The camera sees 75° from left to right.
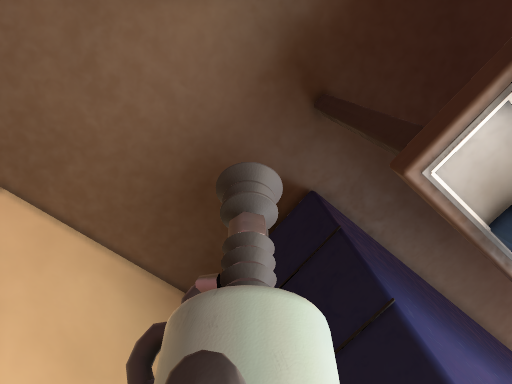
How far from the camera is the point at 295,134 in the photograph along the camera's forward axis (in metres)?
1.191

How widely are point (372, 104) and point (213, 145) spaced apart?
0.578 meters

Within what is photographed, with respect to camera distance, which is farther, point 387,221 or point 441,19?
point 387,221

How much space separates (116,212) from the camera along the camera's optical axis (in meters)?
1.228

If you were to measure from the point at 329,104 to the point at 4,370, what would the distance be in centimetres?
105.9

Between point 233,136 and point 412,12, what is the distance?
70.6 centimetres

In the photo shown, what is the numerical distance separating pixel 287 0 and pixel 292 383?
1160 millimetres

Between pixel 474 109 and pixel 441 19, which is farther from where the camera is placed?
pixel 441 19

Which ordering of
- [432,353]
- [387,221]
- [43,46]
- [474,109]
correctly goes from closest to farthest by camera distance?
[474,109] → [432,353] → [43,46] → [387,221]

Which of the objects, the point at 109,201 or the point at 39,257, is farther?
the point at 109,201

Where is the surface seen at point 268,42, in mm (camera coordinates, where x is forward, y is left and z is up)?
(1071, -40, 477)

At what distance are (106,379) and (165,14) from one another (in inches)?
40.97

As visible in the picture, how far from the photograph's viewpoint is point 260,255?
3.70 inches

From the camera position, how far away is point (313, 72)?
111.9 cm

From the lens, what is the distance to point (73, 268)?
1089 millimetres

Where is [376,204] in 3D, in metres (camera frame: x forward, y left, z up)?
(1.331, -0.479, -0.050)

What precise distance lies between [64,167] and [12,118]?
0.209 meters

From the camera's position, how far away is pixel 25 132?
109.3cm

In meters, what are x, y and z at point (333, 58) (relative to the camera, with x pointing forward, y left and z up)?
(1.110, -0.256, 0.442)

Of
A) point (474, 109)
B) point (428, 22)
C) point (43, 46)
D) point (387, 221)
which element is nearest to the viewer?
point (474, 109)

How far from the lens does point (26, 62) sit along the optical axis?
3.344ft

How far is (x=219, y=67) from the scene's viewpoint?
1083 mm

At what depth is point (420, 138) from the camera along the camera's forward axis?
19.90 inches
